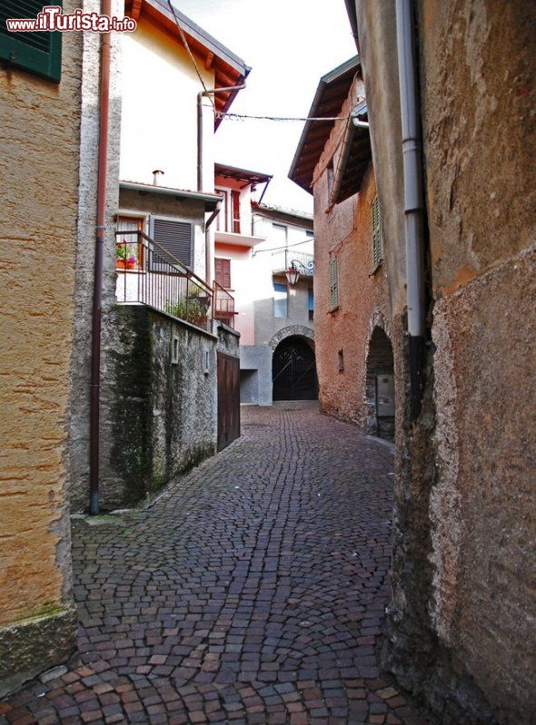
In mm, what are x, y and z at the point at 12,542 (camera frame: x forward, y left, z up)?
(2455, 1215, -854)

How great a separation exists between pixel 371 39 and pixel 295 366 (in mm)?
22870

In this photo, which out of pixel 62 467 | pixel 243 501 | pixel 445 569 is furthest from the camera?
pixel 243 501

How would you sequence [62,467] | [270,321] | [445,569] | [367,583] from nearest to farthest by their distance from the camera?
[445,569] → [62,467] → [367,583] → [270,321]

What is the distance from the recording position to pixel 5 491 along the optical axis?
8.01 feet

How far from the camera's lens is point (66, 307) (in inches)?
105

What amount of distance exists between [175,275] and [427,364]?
611 centimetres

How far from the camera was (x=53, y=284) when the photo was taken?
262 cm

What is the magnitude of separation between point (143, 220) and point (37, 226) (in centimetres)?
909

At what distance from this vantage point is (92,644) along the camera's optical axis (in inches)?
109

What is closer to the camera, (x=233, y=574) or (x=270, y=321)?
(x=233, y=574)

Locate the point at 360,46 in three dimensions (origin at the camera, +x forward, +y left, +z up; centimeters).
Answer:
(351, -63, 214)

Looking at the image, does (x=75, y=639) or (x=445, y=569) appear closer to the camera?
(x=445, y=569)

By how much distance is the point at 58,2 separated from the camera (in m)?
2.82

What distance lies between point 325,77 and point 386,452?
9.54 meters

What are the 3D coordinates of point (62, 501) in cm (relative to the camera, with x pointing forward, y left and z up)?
(262, 104, -70)

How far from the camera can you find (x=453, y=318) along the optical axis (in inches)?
83.1

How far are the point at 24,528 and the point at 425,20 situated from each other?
10.00 ft

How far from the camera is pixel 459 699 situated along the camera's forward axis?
1985 millimetres

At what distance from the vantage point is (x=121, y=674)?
250 cm

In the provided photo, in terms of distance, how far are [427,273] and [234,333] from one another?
9.66m

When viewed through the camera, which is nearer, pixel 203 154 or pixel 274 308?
pixel 203 154

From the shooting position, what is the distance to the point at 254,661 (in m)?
2.62
